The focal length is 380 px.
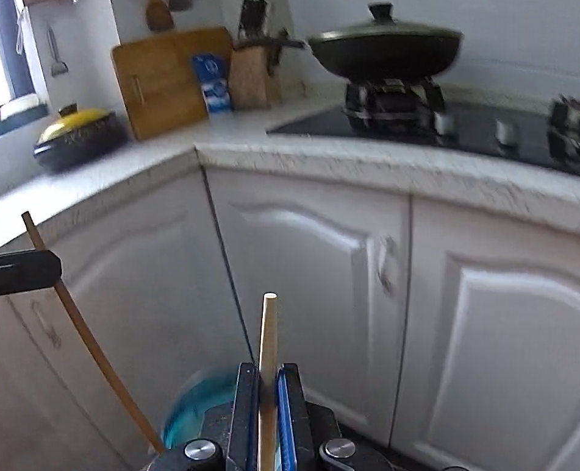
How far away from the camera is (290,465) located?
0.235 feet

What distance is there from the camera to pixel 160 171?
67.1cm

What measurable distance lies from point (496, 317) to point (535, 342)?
0.08 meters

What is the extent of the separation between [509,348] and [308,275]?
15.49 inches

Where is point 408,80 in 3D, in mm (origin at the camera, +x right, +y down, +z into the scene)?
(234, -308, 670)

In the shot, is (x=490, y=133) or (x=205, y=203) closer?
(x=490, y=133)

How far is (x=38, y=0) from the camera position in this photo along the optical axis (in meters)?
0.78

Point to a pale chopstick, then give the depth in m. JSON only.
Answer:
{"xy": [269, 336], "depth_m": 0.111}

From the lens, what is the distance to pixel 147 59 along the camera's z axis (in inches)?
34.74

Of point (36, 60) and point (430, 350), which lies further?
point (36, 60)

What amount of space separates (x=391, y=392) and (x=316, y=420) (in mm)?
712

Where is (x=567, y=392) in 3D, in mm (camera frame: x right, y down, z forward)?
(445, 225, 433)

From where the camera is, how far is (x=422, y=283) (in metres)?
0.56

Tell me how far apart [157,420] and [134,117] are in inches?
30.77

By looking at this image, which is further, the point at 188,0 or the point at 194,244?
the point at 188,0

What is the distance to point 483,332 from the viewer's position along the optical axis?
1.674 feet

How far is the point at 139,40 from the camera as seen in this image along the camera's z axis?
85.4 cm

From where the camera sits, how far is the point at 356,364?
748mm
